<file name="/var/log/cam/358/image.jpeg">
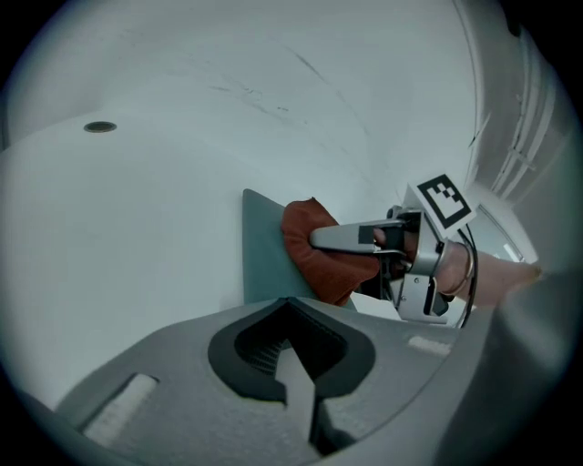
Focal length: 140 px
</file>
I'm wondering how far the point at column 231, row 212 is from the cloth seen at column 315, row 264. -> Around 5.0 inches.
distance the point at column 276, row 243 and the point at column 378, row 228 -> Around 4.5 inches.
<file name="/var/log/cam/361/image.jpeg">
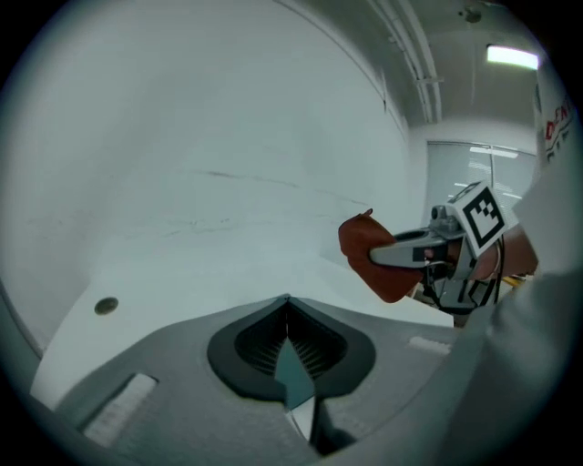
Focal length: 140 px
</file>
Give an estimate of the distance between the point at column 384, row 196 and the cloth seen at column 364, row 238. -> Around 49.7 inches.
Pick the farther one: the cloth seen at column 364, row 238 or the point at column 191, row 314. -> The point at column 191, row 314.
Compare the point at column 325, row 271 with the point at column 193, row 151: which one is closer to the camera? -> The point at column 193, row 151.
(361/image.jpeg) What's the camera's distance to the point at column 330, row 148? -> Around 23.5 inches.
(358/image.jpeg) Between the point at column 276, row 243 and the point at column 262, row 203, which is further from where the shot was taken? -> The point at column 262, row 203.
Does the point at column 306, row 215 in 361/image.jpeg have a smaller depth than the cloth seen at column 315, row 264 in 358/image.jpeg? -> No.
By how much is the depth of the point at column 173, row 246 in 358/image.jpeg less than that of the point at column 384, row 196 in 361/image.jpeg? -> 40.5 inches.
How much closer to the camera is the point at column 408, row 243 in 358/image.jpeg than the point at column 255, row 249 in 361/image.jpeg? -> 14.3 inches.
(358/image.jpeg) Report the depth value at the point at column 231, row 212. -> Around 7.0 inches.
